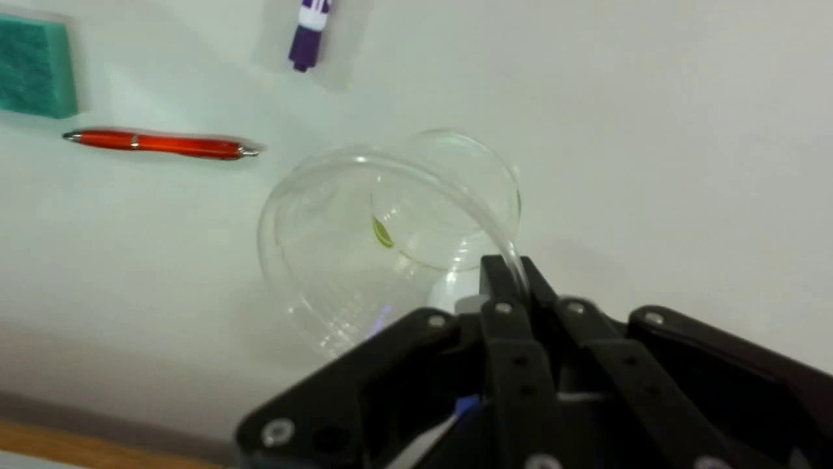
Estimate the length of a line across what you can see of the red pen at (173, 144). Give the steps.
Actual size ≈ 13.8 cm
Opposite edges: (63, 135), (258, 152)
Size in pixels = √((258 − 63)² + (152 − 135)²) = 196 px
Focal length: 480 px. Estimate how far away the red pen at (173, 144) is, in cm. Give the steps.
Depth = focal length × actual size / size in pixels = 480 × 13.8 / 196 = 33.8 cm
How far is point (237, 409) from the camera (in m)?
0.476
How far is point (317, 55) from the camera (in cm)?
32.3
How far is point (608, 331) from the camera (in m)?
0.117
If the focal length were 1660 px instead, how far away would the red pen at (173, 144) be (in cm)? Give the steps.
Depth = focal length × actual size / size in pixels = 1660 × 13.8 / 196 = 116.9 cm
